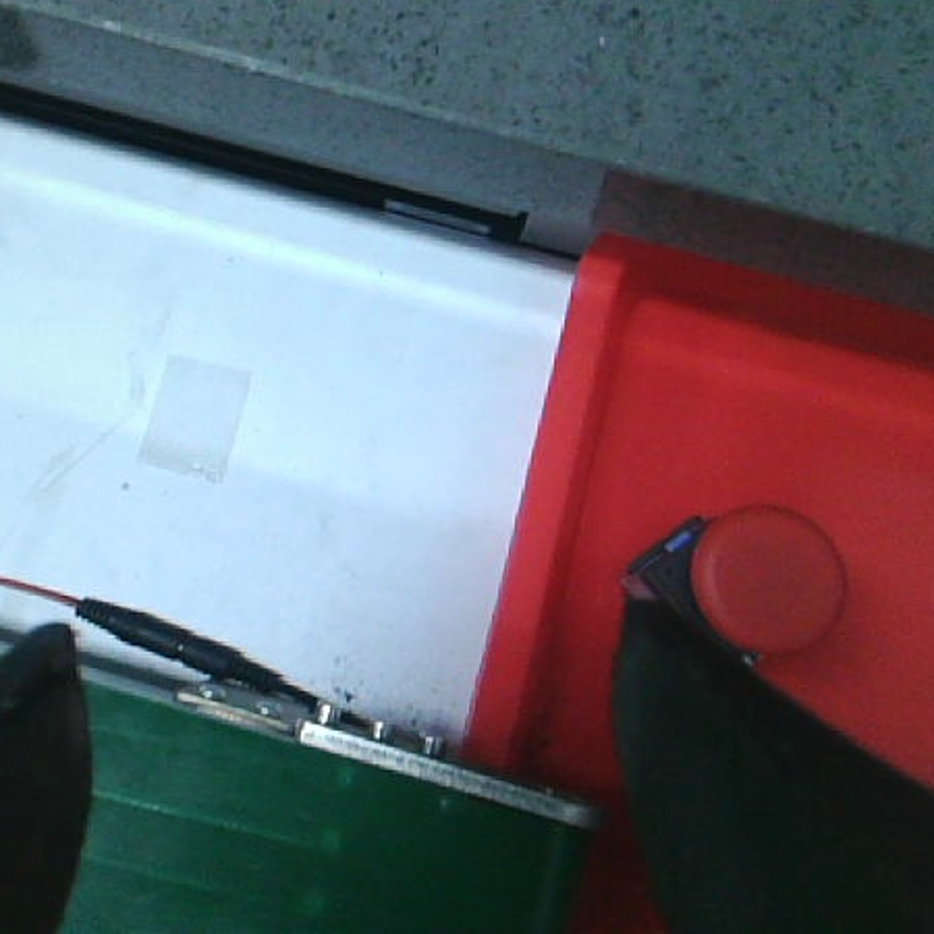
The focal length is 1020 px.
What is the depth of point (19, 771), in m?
0.091
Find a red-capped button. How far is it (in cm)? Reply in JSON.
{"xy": [768, 571], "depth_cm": 26.0}
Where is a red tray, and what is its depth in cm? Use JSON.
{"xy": [717, 389], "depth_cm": 34.7}
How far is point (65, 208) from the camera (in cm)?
36.9
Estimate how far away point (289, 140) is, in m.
0.318
